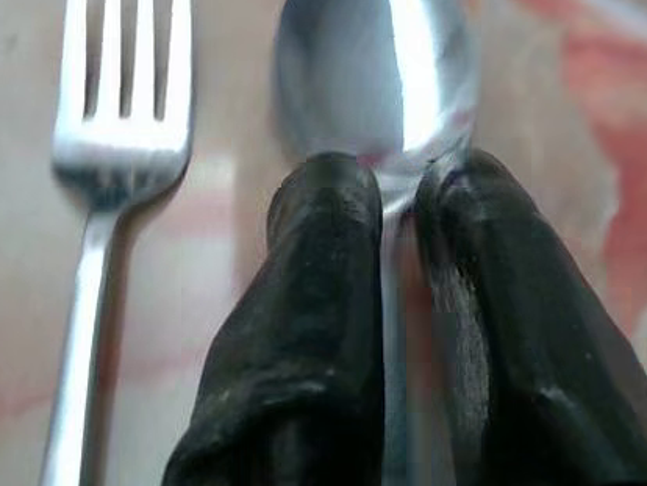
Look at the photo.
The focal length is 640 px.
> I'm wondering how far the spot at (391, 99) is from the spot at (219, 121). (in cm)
About 3.3 cm.
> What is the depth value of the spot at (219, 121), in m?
About 0.122 m from the camera.
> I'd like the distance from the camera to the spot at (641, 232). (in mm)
Close to 130 mm.
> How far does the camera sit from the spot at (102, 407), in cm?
Close to 9.4 cm.
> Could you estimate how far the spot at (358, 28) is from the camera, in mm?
Roughly 123 mm from the viewpoint.
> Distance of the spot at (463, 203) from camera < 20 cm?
yes
